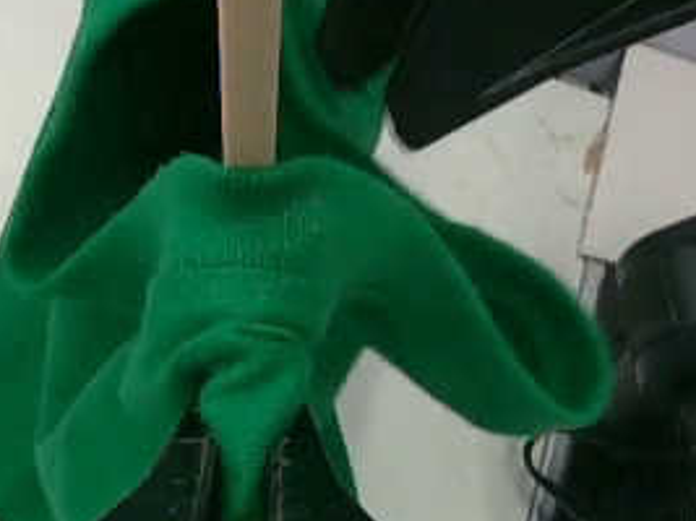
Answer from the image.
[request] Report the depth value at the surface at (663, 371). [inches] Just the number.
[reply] 17.0
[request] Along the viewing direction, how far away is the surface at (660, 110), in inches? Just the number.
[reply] 27.3
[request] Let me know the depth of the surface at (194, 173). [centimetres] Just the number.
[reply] 13.8
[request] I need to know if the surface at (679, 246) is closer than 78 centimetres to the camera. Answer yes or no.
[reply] Yes
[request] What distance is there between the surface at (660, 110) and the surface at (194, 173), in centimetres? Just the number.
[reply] 60.7
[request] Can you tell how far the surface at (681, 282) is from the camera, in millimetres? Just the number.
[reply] 441
